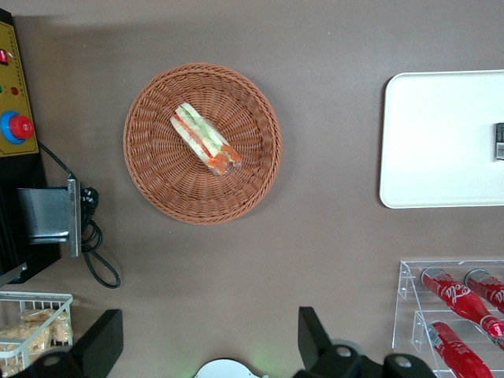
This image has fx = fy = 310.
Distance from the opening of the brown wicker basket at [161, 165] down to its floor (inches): 1.6
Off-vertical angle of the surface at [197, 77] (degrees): 41
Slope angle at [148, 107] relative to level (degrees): 54
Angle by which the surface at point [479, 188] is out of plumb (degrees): 90
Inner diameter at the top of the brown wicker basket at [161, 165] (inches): 10.7
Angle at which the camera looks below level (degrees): 79
